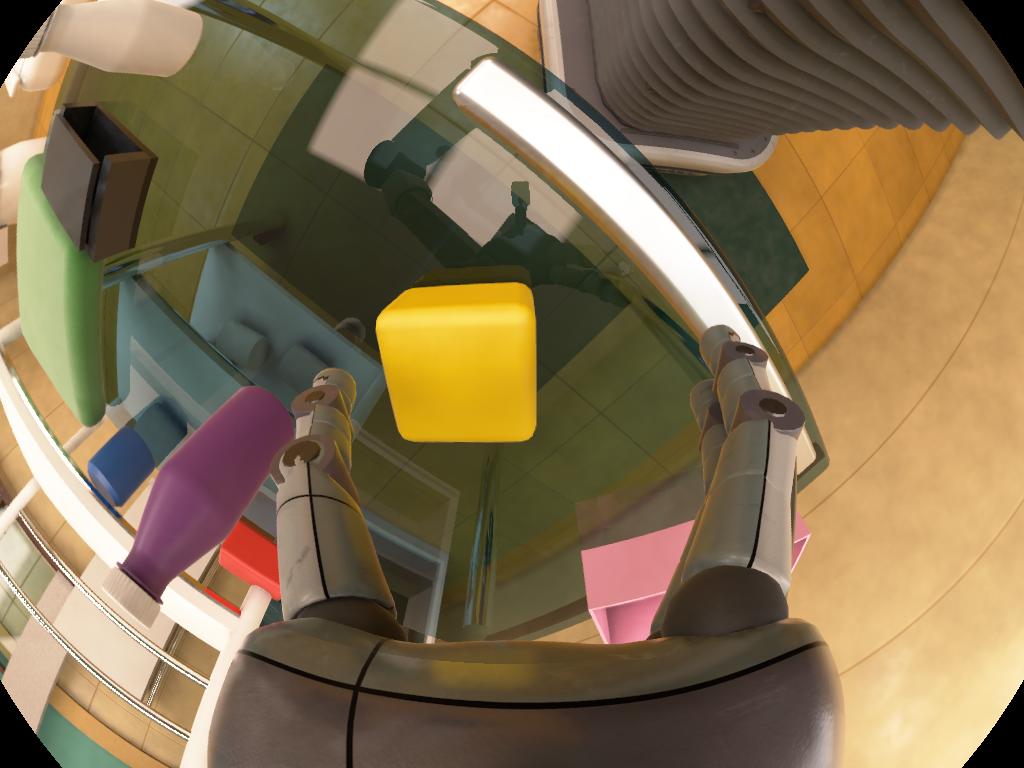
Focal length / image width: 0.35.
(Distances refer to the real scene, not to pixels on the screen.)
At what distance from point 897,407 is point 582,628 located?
1274 millimetres

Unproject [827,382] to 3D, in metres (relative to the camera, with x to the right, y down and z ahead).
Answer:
(1.041, -0.005, 0.852)

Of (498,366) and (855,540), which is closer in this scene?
(498,366)

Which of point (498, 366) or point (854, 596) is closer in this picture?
point (498, 366)

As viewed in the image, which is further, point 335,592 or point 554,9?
point 554,9

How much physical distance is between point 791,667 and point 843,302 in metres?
1.439

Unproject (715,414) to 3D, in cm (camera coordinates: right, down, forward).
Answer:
(6.8, 1.0, 10.5)

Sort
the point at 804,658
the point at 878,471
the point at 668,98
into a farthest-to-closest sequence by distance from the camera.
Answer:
the point at 878,471, the point at 668,98, the point at 804,658

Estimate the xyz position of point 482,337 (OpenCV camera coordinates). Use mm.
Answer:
(-12, -19, 143)

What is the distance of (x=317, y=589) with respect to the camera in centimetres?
4.6

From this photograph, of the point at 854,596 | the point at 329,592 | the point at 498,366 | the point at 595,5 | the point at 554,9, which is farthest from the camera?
the point at 854,596

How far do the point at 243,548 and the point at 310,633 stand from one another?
1.304 ft

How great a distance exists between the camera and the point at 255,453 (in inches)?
7.19

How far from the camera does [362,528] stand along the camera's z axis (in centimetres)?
6.7

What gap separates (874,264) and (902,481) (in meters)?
0.801

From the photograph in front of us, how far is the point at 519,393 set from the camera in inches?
6.12

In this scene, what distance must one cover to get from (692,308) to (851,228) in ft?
4.181

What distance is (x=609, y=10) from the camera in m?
0.289

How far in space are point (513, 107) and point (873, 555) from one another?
1.079 m

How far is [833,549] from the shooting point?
0.575 meters

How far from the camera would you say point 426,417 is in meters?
0.163

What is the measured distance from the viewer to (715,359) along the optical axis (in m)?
0.103

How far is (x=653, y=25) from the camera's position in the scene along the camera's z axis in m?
0.210
